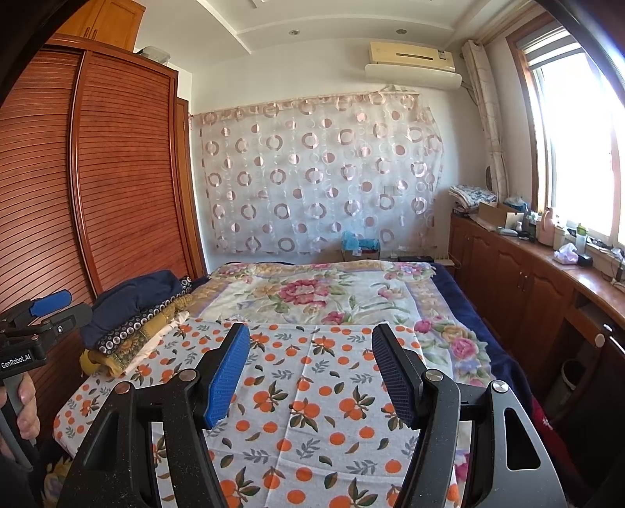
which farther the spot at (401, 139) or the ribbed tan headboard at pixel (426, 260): No ribbed tan headboard in this image
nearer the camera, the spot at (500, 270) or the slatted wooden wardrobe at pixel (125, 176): The slatted wooden wardrobe at pixel (125, 176)
